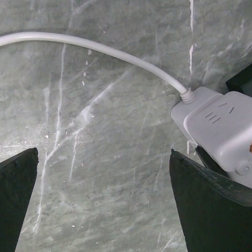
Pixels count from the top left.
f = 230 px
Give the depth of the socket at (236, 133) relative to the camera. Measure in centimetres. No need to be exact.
Its depth is about 17 centimetres.
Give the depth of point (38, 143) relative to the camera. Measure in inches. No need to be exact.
It's 9 inches away.
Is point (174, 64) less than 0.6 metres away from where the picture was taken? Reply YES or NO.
YES
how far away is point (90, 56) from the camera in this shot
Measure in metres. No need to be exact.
It's 0.21 metres away.
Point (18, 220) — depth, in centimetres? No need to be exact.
Around 11 centimetres.
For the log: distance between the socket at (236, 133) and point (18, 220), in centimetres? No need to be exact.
They're about 15 centimetres apart.
